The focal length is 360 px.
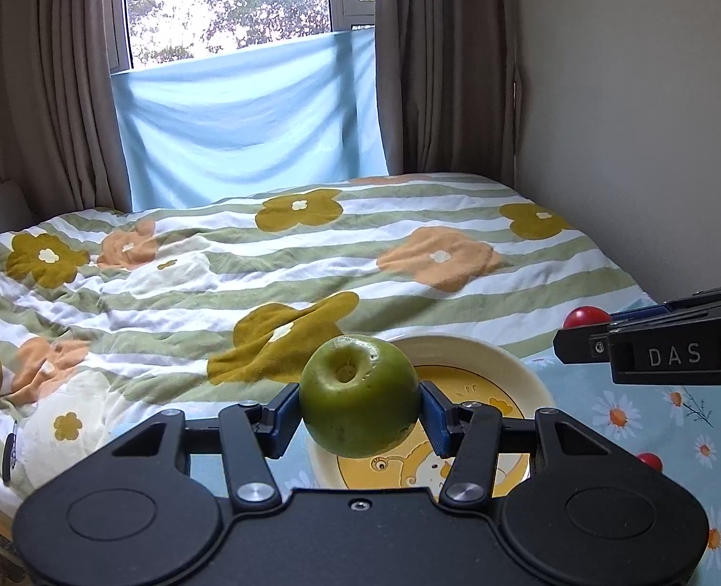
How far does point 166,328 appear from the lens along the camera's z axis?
0.686 m

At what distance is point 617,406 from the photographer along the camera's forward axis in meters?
0.271

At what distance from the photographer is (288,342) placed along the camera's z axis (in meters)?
0.603

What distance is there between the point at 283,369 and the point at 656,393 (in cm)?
53.9

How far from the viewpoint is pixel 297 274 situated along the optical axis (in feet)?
2.631

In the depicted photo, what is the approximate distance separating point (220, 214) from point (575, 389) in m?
1.046

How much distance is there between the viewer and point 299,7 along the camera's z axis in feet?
3.533

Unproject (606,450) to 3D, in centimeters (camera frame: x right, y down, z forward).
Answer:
(6.3, 3.9, 6.7)

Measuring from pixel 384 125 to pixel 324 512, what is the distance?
4.767 ft

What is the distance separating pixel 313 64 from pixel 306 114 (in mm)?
224

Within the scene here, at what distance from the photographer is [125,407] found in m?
0.509

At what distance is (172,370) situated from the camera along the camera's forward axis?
0.594m

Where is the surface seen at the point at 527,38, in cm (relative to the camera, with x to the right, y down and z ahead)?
(62.9, -97.7, 97.7)

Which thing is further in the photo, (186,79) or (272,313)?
(186,79)

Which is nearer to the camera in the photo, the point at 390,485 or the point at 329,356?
the point at 329,356

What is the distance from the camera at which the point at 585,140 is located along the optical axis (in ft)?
2.953
